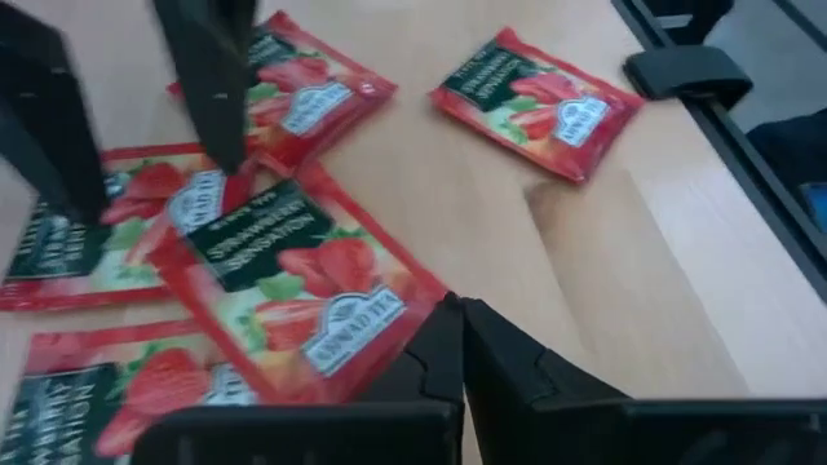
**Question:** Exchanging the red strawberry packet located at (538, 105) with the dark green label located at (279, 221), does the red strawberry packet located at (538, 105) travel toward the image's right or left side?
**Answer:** left

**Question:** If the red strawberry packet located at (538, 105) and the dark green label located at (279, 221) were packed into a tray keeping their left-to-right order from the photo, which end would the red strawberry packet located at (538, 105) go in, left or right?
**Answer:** right

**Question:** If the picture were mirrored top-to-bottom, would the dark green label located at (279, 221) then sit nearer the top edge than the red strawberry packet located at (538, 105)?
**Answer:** yes

